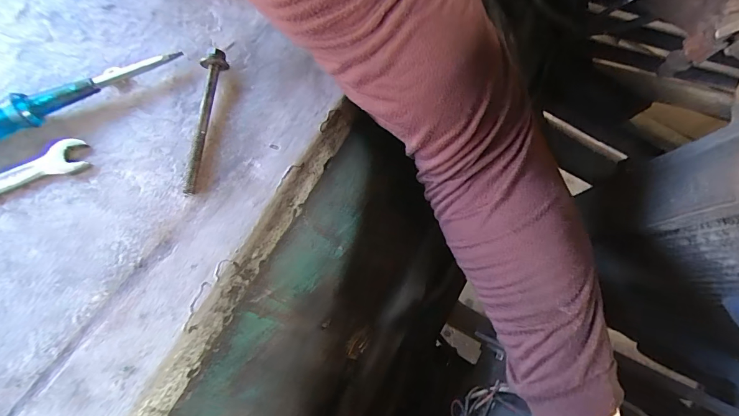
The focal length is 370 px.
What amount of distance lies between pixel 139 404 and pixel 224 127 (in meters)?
0.18

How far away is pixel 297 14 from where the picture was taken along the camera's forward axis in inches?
8.59

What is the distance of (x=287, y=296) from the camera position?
0.942 feet

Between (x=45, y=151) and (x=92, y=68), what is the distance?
0.241 ft

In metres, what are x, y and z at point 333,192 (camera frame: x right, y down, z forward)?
(-0.029, -0.012, 0.296)

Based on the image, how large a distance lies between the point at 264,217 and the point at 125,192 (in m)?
0.09

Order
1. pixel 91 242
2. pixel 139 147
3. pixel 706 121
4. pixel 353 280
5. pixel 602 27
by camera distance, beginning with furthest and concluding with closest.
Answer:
pixel 706 121
pixel 602 27
pixel 353 280
pixel 139 147
pixel 91 242

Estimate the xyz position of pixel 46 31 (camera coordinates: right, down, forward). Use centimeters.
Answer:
(-23.9, -13.1, 27.5)

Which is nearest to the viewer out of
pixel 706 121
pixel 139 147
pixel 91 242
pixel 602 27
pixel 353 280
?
pixel 91 242

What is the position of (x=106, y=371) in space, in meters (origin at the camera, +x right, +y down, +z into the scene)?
(-0.152, 0.094, 0.215)

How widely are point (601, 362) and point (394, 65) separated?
25.1 centimetres

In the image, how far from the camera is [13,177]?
22.9 cm

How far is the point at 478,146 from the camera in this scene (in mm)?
274

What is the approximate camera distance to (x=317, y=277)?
0.31m

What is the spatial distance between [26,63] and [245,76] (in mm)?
152

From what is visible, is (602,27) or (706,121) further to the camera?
(706,121)

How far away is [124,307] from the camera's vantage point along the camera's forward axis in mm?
224

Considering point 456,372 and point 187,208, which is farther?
point 456,372

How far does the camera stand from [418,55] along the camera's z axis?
22.5 cm

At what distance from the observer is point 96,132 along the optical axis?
25.0cm

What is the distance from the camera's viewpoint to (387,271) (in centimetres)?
37.5

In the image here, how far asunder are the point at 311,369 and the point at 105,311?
165 millimetres

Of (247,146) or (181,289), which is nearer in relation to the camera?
(181,289)
